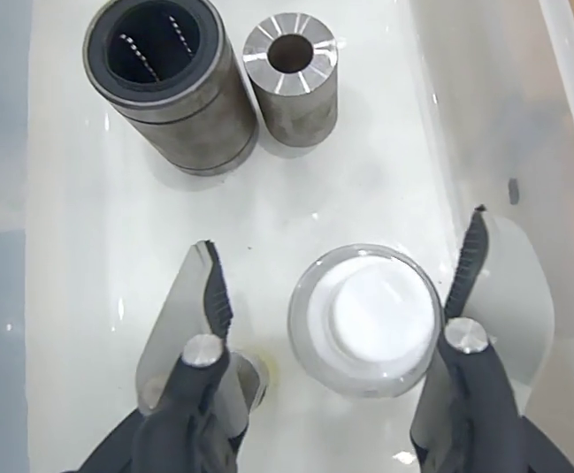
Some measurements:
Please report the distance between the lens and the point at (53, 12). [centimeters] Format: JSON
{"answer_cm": 24.9}
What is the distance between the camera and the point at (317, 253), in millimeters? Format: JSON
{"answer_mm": 206}
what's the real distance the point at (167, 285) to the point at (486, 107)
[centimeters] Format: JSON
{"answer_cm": 16.5}
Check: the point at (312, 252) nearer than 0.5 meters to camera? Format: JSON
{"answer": true}
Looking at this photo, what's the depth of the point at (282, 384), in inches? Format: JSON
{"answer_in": 7.7}
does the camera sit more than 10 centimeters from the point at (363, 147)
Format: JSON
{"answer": true}
